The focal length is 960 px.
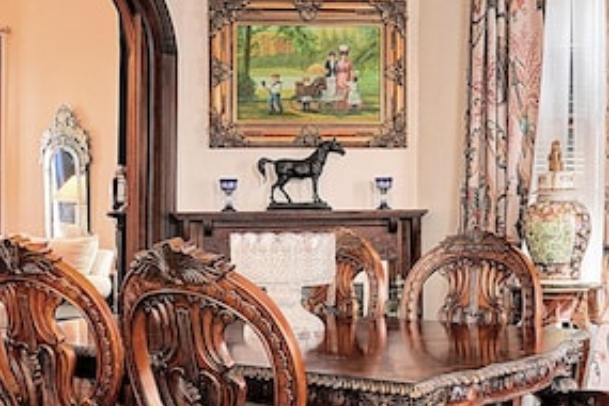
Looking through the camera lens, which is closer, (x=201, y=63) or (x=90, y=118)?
(x=201, y=63)

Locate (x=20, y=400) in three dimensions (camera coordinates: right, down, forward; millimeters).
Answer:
(-741, 519, 2546)

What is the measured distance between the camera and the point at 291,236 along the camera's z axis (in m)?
5.51

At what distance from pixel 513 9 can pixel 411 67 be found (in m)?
0.74

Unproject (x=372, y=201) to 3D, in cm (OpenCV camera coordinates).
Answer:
(41, -1, 564)

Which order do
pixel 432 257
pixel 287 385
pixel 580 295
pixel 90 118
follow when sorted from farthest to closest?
pixel 90 118
pixel 580 295
pixel 432 257
pixel 287 385

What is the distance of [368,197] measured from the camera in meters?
5.65

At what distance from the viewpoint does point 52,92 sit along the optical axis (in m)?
8.72

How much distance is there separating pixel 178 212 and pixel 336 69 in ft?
4.08

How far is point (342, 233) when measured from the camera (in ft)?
11.8

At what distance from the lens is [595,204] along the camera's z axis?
504 cm

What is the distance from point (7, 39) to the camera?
9.04m

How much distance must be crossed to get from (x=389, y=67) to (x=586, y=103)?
1.20 metres

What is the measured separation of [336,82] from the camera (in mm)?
5658

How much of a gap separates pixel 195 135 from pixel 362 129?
97 cm

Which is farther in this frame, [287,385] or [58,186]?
[58,186]

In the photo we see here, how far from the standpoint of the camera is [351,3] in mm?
5678

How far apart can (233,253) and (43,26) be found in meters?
4.22

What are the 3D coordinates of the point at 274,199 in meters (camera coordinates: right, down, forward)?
(-0.17, -0.02, 5.57)

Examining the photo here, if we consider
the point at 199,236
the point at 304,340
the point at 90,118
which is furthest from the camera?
the point at 90,118

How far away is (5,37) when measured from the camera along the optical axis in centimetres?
905

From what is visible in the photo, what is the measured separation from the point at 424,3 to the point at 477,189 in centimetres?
120

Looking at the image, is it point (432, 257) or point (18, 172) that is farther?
point (18, 172)
